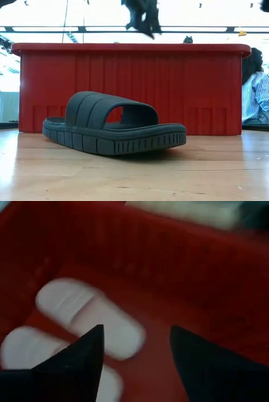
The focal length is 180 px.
Between point (116, 210) and point (49, 279), the one more in the foreground is point (116, 210).
The distance between the lens and the pink slides at (81, 315) is 0.35 m.
In this image, the depth of point (178, 236) is roughly 0.27 m.
